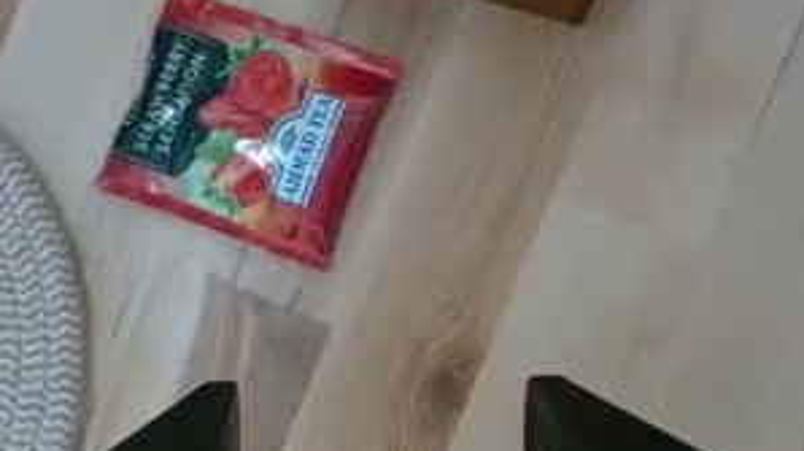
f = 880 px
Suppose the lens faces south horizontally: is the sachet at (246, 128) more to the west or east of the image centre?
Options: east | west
east
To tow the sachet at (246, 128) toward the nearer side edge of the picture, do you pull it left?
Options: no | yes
yes
